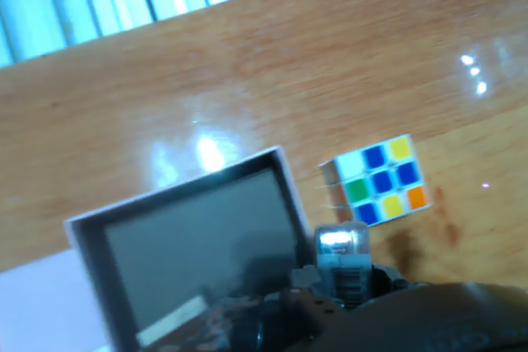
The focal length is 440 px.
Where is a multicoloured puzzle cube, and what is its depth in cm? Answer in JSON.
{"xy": [373, 175], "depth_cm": 31.7}
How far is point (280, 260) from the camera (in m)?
0.36
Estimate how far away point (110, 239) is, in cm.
35.3
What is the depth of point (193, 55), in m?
0.37
